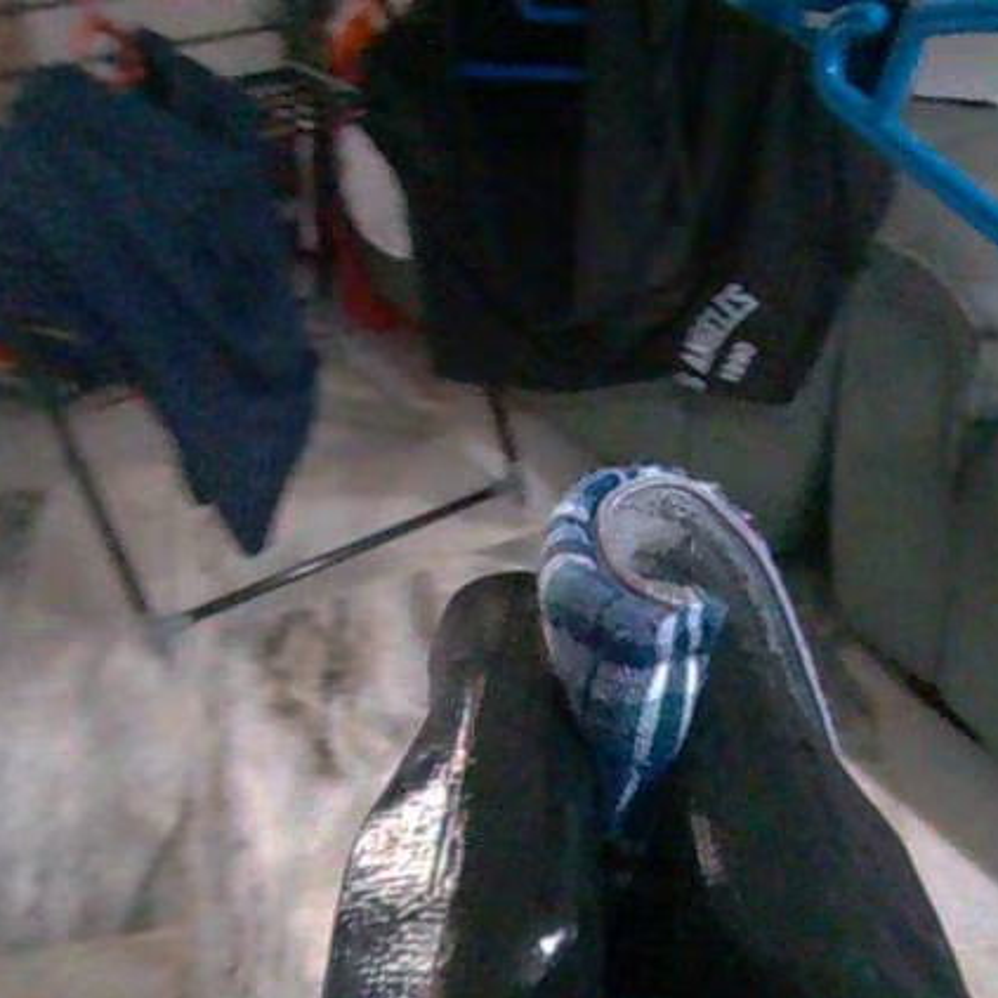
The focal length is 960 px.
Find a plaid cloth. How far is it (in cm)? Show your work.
Pixel: (628, 647)
Endpoints: (545, 634), (705, 663)
Apparent size = √((705 - 545)² + (663 - 634)²) = 163 px
Real size ≈ 1.2 cm
Depth = focal length · real size / apparent size = 960 · 1.2 / 163 = 7.1 cm
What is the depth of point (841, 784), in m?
0.063
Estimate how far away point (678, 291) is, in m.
0.787
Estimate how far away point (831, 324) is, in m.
0.830
